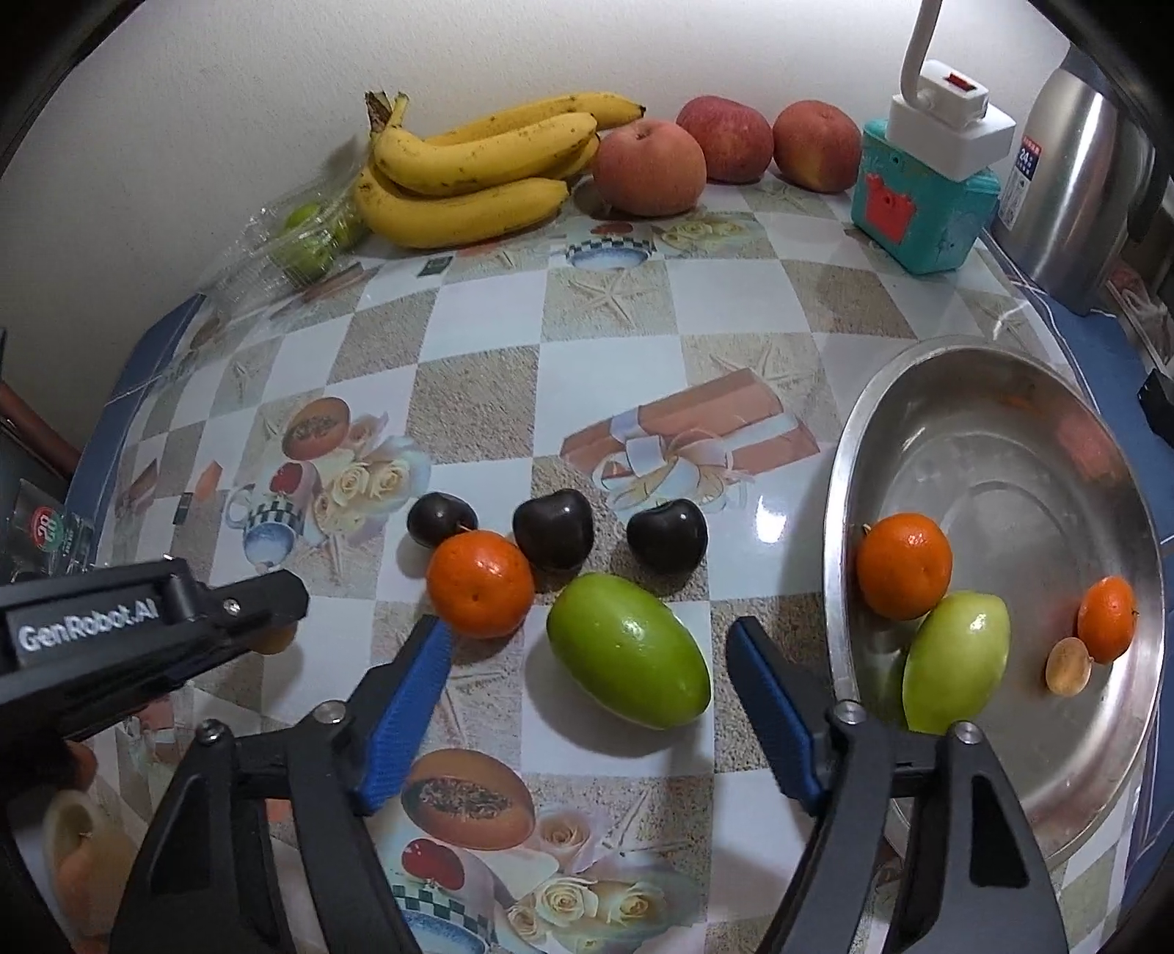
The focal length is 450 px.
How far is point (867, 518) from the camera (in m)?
0.141
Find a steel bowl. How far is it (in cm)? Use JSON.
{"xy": [968, 435], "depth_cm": 15.0}
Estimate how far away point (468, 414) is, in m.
0.196
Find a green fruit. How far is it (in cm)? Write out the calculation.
Pixel: (621, 643)
Edge pixels: (590, 694), (672, 612)
Apparent size = √((672 - 590)² + (694 - 612)²) = 116 px
True size ≈ 3.3 cm
Distance = focal length · true size / apparent size = 450 · 3.3 / 116 = 12.8 cm
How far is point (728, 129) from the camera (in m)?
0.211
